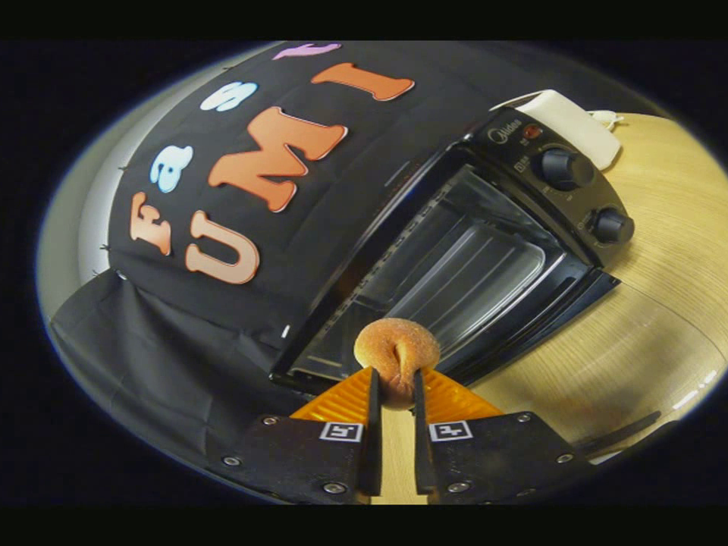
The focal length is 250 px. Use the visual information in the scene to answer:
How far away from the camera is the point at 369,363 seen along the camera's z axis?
0.444ft

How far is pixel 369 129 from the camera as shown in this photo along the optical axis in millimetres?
506

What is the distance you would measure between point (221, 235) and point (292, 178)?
11.84 inches

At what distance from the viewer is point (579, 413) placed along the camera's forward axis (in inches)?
3.80

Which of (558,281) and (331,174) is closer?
(558,281)

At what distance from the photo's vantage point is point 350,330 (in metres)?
0.358

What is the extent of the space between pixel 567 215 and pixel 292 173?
23.88 inches

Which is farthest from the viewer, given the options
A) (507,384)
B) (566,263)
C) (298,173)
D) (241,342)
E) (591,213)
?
(241,342)

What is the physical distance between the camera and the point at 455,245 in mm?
304

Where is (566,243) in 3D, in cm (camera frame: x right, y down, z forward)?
(13.5, -2.5, 12.7)

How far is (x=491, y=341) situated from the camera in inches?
7.59

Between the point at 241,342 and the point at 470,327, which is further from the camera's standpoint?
the point at 241,342

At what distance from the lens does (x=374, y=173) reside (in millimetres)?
566

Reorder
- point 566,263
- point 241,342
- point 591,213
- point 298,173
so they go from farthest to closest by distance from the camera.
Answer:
point 241,342 > point 298,173 > point 566,263 > point 591,213

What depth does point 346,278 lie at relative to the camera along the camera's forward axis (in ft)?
0.603

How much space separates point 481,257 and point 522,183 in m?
0.133

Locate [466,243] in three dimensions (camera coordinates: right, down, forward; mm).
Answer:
(123, -42, 281)

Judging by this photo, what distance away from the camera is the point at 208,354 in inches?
32.88

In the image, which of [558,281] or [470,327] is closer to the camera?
[558,281]

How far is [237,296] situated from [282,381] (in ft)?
2.213

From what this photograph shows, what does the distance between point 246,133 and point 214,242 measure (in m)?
0.385

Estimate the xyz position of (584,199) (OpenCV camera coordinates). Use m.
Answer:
(0.132, -0.055, 0.101)

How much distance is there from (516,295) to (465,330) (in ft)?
0.192
